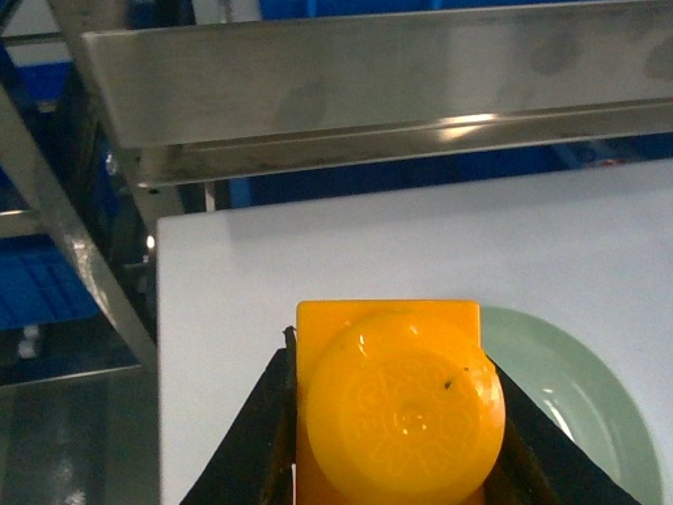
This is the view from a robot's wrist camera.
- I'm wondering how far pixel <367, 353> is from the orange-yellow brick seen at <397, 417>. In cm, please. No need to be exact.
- 1 cm
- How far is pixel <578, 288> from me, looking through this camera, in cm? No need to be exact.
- 38 cm
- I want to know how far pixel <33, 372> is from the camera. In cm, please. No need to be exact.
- 80 cm
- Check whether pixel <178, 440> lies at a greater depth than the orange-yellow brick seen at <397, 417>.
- Yes
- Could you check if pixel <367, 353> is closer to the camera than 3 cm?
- No
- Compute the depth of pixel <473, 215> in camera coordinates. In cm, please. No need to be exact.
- 41 cm
